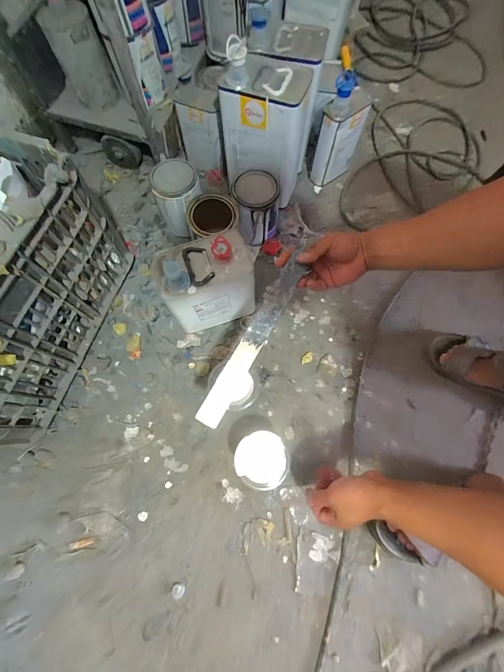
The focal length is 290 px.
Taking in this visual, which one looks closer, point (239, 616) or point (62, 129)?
point (239, 616)

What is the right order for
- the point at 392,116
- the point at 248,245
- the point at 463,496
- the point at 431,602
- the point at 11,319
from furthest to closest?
the point at 392,116, the point at 248,245, the point at 431,602, the point at 11,319, the point at 463,496

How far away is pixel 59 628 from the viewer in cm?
47.8

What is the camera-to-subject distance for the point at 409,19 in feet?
3.473

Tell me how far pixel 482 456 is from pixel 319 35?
0.897m

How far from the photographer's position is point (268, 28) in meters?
0.563

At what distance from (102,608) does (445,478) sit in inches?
26.67

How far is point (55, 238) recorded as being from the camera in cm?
46.8

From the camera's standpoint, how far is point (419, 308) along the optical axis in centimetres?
66.2

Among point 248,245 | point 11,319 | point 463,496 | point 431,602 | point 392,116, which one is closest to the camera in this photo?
point 463,496

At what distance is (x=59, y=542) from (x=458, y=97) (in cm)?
158.3

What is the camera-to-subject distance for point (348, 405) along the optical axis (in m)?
0.591

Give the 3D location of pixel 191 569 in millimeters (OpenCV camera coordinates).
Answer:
(-111, 429, 509)

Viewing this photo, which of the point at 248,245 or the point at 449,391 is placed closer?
the point at 449,391

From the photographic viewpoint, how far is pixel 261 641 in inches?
18.83

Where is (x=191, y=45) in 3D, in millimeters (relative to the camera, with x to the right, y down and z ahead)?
(-158, -750, 764)

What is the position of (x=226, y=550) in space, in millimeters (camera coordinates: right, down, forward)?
(-47, 400, 519)

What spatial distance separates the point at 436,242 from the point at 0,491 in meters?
0.860

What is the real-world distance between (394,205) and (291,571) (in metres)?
0.879

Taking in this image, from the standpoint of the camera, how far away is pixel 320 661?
464 millimetres

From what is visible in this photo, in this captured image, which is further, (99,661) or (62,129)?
(62,129)

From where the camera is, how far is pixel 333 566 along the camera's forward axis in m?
0.508

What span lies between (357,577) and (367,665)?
0.126 meters
